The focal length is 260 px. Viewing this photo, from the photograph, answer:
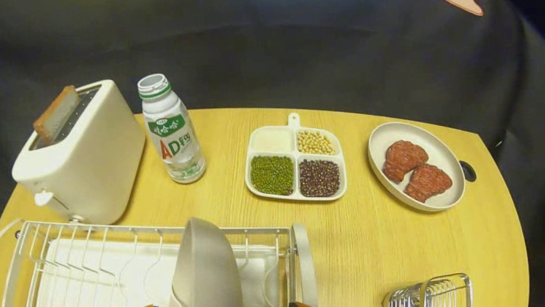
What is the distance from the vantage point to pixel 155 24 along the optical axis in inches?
16.98

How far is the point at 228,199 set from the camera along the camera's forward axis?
14.61 inches

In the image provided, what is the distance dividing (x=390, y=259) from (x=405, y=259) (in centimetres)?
2.6

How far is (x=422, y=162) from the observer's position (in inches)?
16.57

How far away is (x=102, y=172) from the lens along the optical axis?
0.927 feet

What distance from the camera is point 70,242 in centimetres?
26.2

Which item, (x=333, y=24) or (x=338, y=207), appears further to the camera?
(x=333, y=24)

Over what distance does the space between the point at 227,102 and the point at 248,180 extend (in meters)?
0.318

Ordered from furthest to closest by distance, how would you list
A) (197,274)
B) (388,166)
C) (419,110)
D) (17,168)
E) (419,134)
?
(419,110) → (419,134) → (388,166) → (17,168) → (197,274)

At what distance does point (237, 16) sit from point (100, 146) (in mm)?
381

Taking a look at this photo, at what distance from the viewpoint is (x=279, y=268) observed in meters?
0.283

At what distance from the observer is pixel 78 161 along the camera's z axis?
23.7 cm

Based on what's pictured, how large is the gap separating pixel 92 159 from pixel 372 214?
0.394 meters

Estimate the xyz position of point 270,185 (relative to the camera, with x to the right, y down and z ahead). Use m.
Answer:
(-0.002, 0.053, 0.375)

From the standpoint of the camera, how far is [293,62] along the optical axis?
55.0 cm

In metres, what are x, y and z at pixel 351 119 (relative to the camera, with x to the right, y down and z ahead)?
(0.164, -0.087, 0.520)

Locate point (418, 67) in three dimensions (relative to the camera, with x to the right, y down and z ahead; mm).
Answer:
(375, -271, 547)

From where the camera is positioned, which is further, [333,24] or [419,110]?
[419,110]

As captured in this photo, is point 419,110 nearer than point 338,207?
No

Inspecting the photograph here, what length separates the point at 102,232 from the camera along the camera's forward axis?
0.978 feet

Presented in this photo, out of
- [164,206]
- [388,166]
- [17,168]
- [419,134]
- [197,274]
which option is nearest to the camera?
[197,274]

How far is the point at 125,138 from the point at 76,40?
336 mm

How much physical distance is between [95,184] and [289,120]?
343mm
